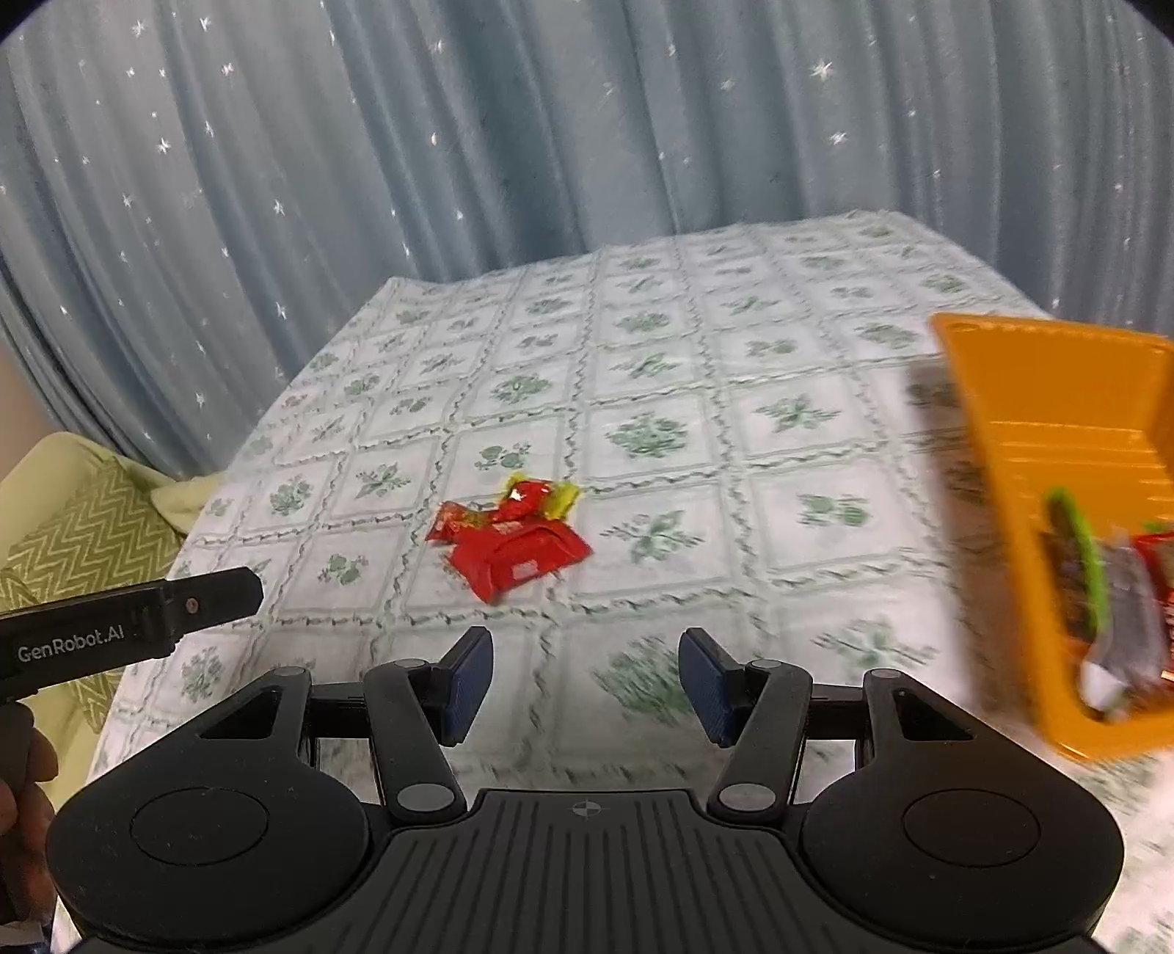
Is the dark red snack packet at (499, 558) under 8 centimeters wide? (Y/N)
=> Y.
The spot occupied by the dark red snack packet at (499, 558) is where the orange tray at (1037, 428) needs to end up; what move in the camera's left/right, up/down and forward/back directions gets it there? Use centimeters.
=> 33.8 centimeters left, 7.7 centimeters down, 1.5 centimeters forward.
